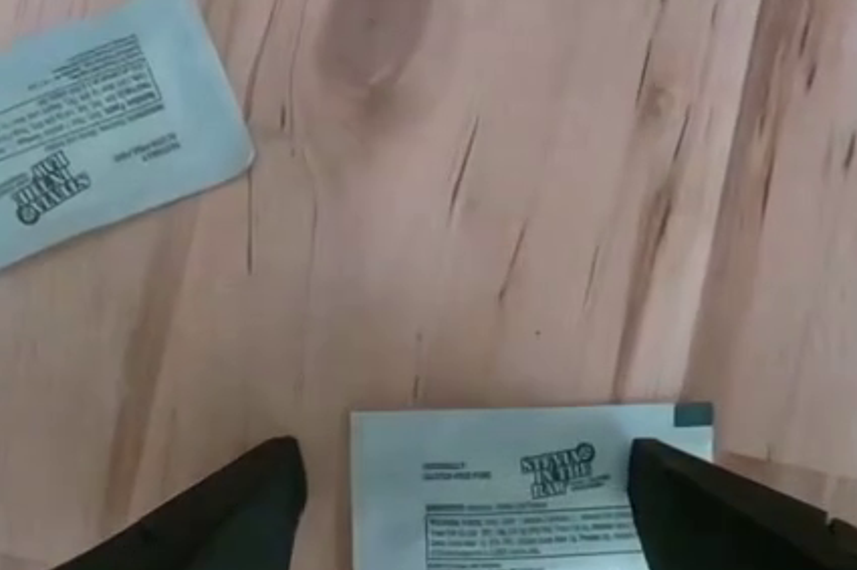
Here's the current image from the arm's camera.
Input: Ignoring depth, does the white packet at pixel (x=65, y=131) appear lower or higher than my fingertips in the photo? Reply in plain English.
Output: The white packet at pixel (x=65, y=131) is higher in the photo.
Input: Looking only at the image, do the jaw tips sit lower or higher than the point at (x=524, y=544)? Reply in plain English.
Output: The jaw tips are higher in the image.
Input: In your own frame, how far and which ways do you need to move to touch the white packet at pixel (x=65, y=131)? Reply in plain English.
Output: Move 66 millimetres left, 52 millimetres up and 14 millimetres forward.
